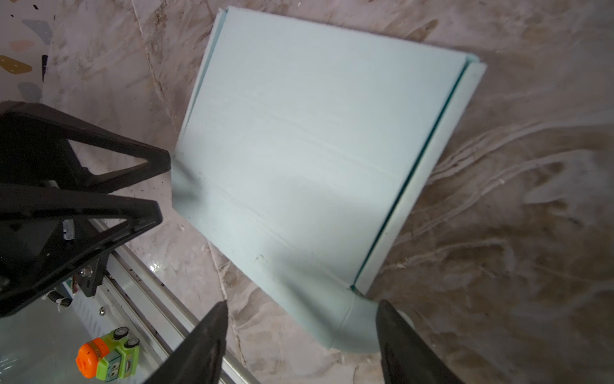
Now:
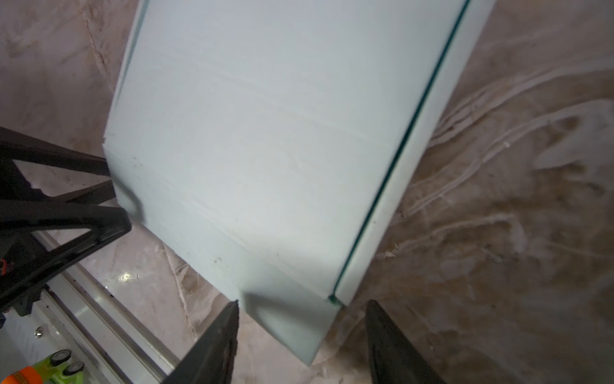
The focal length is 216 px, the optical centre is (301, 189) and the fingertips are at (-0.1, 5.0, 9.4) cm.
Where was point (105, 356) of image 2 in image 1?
[155, 335]
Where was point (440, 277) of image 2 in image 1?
[443, 288]
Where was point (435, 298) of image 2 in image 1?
[438, 304]
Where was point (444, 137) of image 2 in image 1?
[450, 172]
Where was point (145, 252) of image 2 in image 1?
[192, 251]
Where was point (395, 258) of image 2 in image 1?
[405, 269]
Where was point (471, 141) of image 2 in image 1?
[472, 177]
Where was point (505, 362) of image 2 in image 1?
[496, 361]
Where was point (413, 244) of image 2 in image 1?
[421, 258]
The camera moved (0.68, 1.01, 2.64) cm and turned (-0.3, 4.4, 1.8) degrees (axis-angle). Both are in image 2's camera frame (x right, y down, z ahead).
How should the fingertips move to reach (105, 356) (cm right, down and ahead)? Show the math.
Match in image 1: (155, 335)
Lens distortion: small
Without the rotation = (155, 335) rotated by (0.3, -4.4, -1.8) degrees = (135, 347)
Shift in x = 135 - 105 = 30 px
Pixels from centre = 135 - 301 = -166 px
Depth = (focal length * move right - pixels from centre * move ahead) / shift = (216 * 0.68 - (-166) * 2.64) / 30 = (146.88 - (-438.24)) / 30 = 585.12 / 30 = 19.5 cm
Right of the camera ≈ -17.9 cm
Down from the camera ≈ 14.2 cm
Offset = (right, down, depth) - fingertips = (-17.9, 14.2, 19.5) - (-0.1, 5.0, 9.4) = (-17.8, 9.2, 10.1) cm
Between the fingers? no
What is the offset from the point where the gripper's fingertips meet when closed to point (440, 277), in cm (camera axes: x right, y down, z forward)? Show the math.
Match in image 1: (443, 288)
Lens distortion: small
Without the rotation = (443, 288) rotated by (0.3, -4.4, -1.8) degrees = (423, 278)
Shift in x = 423 - 440 = -17 px
Pixels from centre = 423 - 301 = 122 px
Depth = (focal length * move right - pixels from centre * move ahead) / shift = (216 * 0.68 - 122 * 2.64) / (-17) = (146.88 - 322.08) / (-17) = -175.2 / (-17) = 10.3 cm
Right of the camera ≈ 6.7 cm
Down from the camera ≈ 4.0 cm
Offset = (right, down, depth) - fingertips = (6.7, 4.0, 10.3) - (-0.1, 5.0, 9.4) = (6.8, -1.0, 0.9) cm
Between the fingers? no
